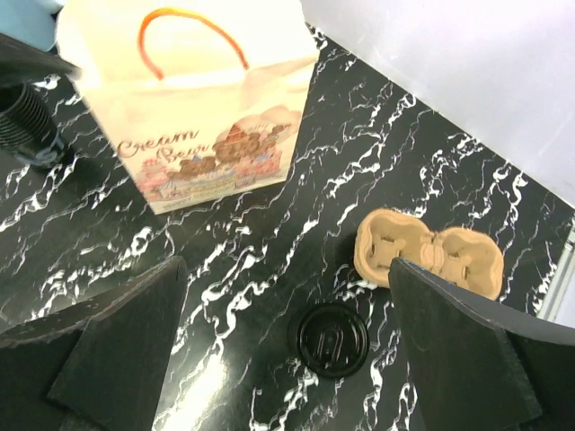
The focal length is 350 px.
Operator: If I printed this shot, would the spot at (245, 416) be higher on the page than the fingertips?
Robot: no
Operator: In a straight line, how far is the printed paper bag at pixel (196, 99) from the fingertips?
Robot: 22.6 centimeters
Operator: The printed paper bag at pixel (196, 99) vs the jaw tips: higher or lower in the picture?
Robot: higher
